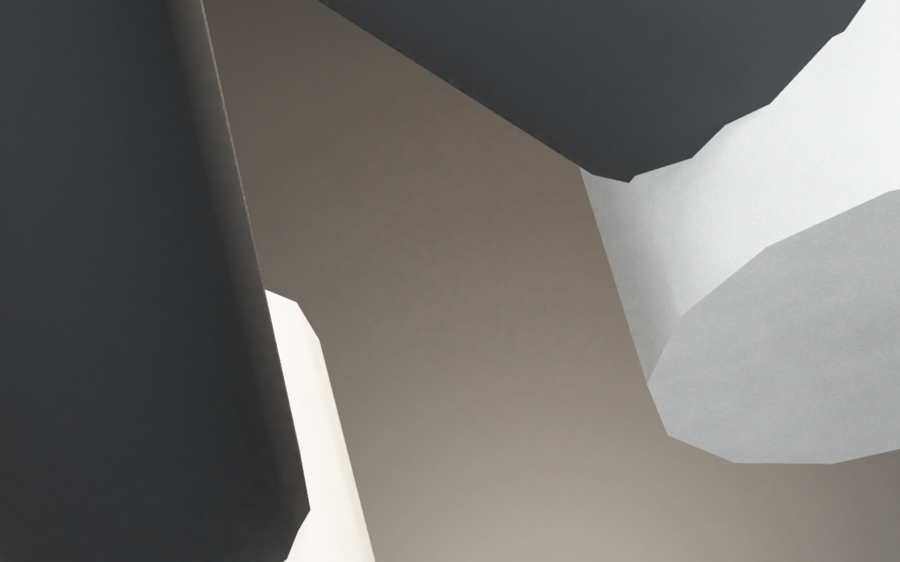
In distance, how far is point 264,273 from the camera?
1082mm

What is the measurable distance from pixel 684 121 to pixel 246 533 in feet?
0.779

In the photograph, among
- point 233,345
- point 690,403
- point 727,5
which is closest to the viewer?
point 727,5

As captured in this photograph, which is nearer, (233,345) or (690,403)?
(690,403)

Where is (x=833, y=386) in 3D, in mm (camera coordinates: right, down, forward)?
(76, 21, 622)

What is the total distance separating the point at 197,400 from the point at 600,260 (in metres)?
0.392

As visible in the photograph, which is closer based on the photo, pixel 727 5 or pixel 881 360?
pixel 727 5

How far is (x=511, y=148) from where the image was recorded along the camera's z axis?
3.637ft

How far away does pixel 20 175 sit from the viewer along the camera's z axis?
0.606 metres

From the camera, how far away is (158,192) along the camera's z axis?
0.638m

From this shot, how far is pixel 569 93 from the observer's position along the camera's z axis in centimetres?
57.1

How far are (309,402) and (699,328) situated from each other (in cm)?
27.6

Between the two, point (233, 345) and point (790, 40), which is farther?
point (233, 345)

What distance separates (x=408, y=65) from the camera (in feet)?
3.697

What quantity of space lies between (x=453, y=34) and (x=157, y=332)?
144 millimetres

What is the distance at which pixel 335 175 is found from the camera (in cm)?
110.3

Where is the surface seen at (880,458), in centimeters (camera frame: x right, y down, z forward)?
(14.3, 5.9, 104.6)

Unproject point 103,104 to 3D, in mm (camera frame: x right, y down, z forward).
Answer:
(-66, -34, 600)

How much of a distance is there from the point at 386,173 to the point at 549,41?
548 millimetres

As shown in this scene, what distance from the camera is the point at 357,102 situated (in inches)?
44.04

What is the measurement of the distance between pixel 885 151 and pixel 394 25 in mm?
91

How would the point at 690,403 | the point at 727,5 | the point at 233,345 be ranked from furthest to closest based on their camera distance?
the point at 233,345 → the point at 690,403 → the point at 727,5

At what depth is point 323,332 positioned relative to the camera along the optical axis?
1.070m
